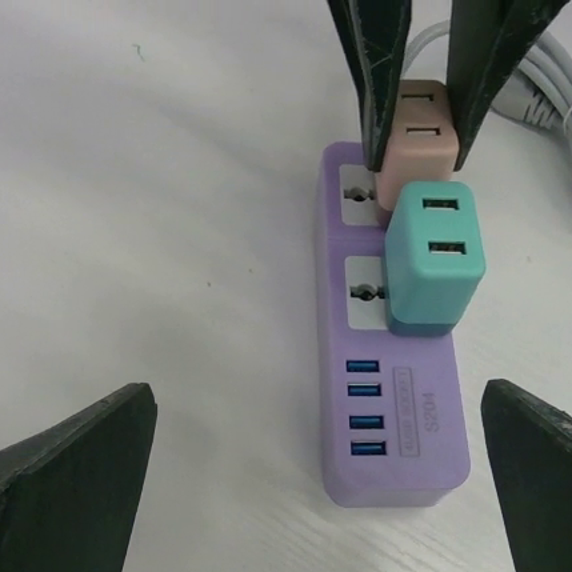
Which side edge of the frame is the teal plug closest to: right or left?
right
If this photo were flipped upside down, would the purple socket strip appear above the teal plug?
yes
Which side should I shove the purple socket strip from, left or right, so it slides out of the frame across the closer side edge?
left
Does a leftward nudge carry the teal plug away from the centre or toward the centre of the image?
toward the centre
